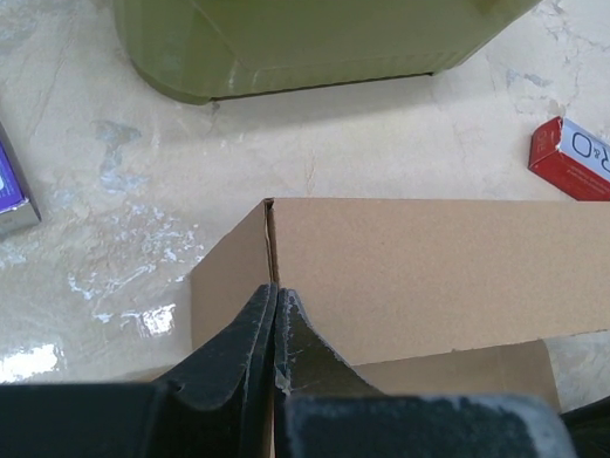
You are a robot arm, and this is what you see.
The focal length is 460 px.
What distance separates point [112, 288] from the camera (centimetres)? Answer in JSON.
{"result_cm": 30.1}
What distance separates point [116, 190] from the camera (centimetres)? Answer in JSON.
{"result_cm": 31.9}
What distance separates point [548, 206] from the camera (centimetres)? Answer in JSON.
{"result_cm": 20.8}
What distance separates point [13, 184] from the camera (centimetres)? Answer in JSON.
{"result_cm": 26.1}
